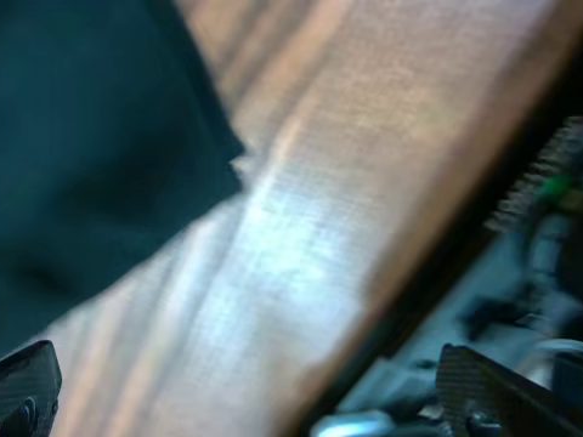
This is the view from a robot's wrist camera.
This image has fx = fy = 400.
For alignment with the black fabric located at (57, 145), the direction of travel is left.
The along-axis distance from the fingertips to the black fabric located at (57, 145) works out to 2 inches.
